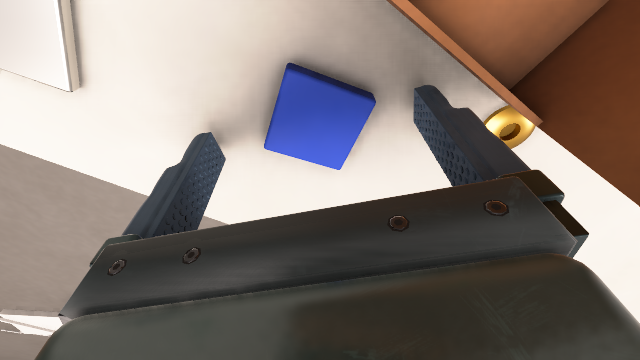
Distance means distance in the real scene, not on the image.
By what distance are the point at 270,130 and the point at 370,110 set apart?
5.6cm

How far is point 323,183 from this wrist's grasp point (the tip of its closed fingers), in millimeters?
54

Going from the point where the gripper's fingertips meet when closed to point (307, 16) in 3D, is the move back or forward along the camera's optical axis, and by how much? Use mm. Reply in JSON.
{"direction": "back", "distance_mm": 25}

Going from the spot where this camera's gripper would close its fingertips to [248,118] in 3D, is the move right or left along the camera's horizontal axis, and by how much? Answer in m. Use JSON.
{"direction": "left", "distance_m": 0.038}

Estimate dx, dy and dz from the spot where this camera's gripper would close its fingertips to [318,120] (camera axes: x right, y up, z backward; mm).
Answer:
(4, 3, 3)

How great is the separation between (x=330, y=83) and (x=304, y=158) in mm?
48

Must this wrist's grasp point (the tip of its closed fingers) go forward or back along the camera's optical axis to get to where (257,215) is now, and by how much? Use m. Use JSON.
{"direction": "forward", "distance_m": 0.063}

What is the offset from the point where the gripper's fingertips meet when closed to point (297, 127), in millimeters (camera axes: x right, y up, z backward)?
(-8, -1, 1)

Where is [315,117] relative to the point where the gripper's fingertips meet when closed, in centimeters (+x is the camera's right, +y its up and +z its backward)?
(0.2, 0.4, 0.4)

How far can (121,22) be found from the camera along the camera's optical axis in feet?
0.41

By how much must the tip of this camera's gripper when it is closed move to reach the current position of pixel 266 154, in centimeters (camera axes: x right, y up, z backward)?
(-3.0, -1.3, -2.5)

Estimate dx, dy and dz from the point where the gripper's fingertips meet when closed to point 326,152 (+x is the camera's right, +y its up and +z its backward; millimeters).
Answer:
(8, -14, -11)

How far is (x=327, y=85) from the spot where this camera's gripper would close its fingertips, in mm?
25

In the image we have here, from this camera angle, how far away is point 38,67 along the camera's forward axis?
5.09 inches

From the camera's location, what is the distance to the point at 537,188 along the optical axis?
0.237 ft

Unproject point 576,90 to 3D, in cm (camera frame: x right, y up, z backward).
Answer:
(11.2, 3.9, -11.7)

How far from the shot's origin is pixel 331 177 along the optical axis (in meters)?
0.19

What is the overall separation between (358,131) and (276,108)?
4.7 cm

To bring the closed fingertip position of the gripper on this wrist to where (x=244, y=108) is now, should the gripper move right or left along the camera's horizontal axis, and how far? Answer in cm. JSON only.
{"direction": "left", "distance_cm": 3.9}

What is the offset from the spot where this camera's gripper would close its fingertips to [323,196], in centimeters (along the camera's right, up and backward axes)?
(0.7, -4.2, -5.1)
